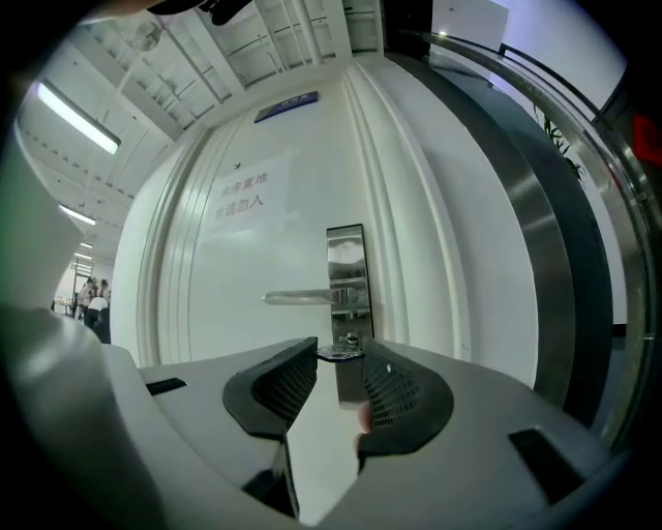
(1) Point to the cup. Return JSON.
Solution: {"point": null}
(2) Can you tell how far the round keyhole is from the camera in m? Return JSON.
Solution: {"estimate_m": 0.230}
